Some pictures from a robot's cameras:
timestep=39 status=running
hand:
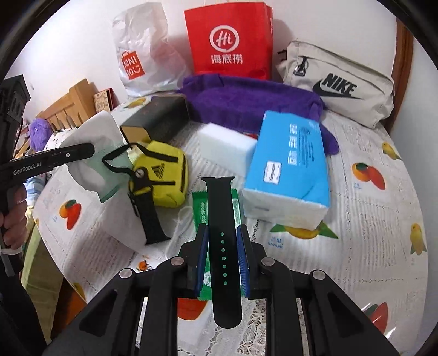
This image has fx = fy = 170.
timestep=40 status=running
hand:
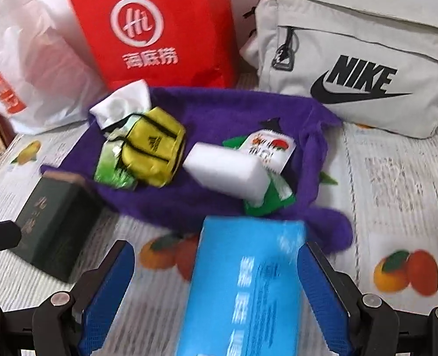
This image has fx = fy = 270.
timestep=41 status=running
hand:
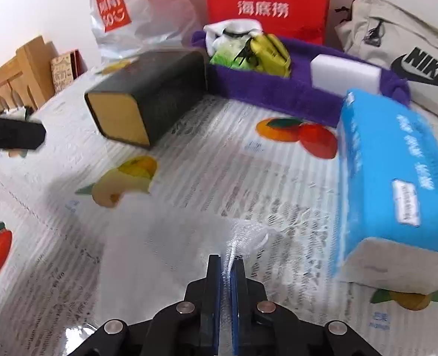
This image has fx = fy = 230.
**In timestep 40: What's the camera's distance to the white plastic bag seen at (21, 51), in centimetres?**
31.3

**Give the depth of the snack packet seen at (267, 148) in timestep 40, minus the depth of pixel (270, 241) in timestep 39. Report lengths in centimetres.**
15.9

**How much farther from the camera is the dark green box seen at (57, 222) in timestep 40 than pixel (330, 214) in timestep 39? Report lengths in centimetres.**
7.0

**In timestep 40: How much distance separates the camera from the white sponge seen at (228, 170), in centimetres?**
26.2

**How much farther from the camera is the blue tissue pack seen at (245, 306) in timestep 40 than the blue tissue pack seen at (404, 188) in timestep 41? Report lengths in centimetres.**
8.6

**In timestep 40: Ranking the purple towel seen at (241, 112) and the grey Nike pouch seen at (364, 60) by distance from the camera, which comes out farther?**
purple towel

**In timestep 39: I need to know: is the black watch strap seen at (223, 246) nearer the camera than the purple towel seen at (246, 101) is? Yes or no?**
yes

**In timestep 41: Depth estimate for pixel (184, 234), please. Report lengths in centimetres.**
14.6

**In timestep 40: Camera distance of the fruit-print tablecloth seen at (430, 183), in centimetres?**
27.4

